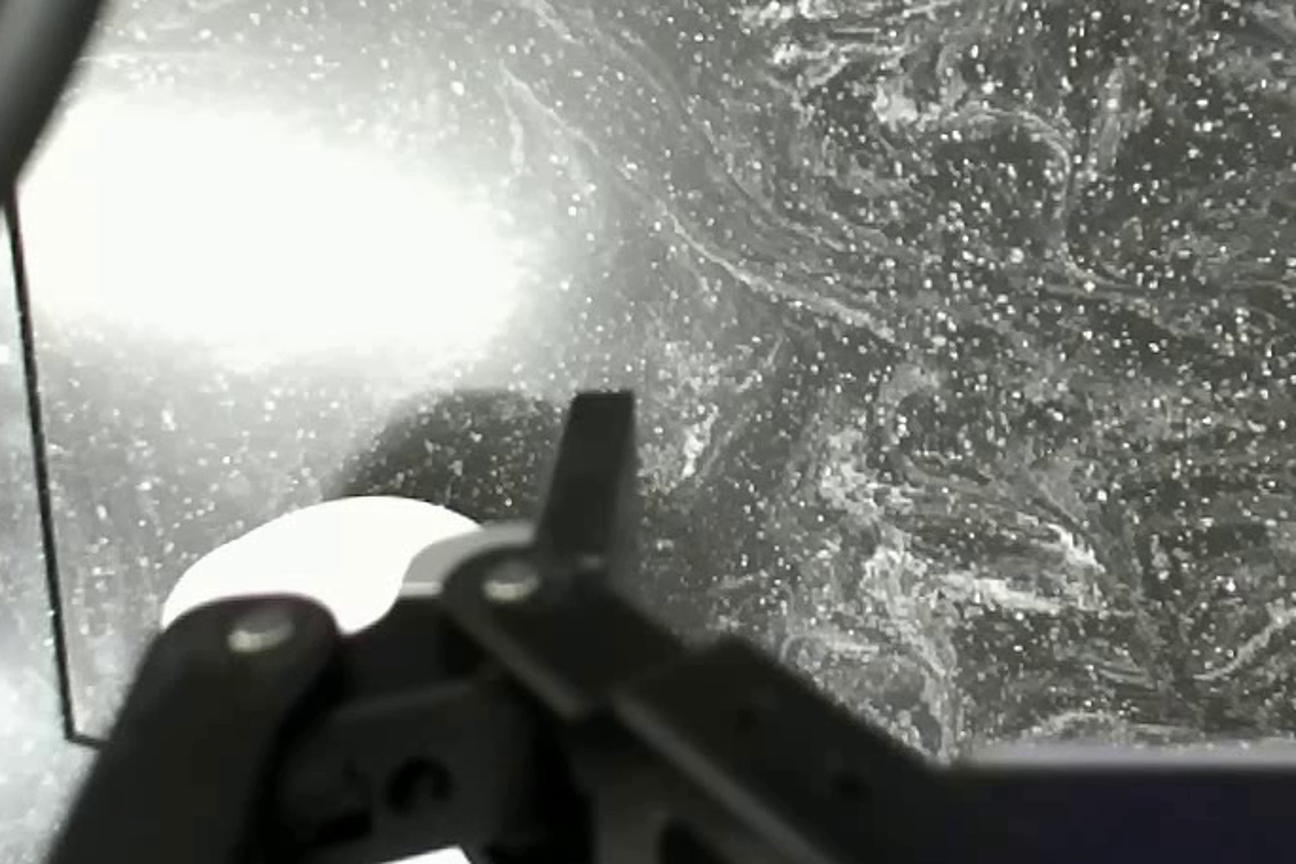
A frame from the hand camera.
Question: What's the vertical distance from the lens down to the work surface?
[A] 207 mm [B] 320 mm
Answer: B

